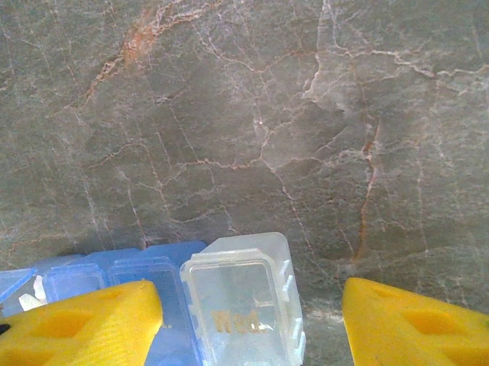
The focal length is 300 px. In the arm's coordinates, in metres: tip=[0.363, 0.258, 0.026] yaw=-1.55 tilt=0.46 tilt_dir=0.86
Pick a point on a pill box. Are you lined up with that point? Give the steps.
Pill box: pixel (236, 297)
Going straight down, the gripper lands at: (248, 292)
Offset right in the picture ≈ 0.001 m
Offset up in the picture ≈ 0.006 m
Picture right, in the arm's axes = (cos(yaw), sin(yaw)) = (cos(-1.55), sin(-1.55)) = (0.021, -1.000)
Picture up, in the arm's axes = (-sin(yaw), cos(yaw)) = (1.000, 0.021)
Move = offset right · picture right + offset up · picture up = 0.001 · (0.021, -1.000) + 0.006 · (1.000, 0.021) = (0.006, -0.001) m
New position = tip + move = (0.363, 0.258) + (0.006, -0.001) = (0.369, 0.257) m
Length of the move = √(0.006² + (-0.001)²) = 0.006 m
Lined up (within 0.02 m)? 0.006 < 0.02, so yes
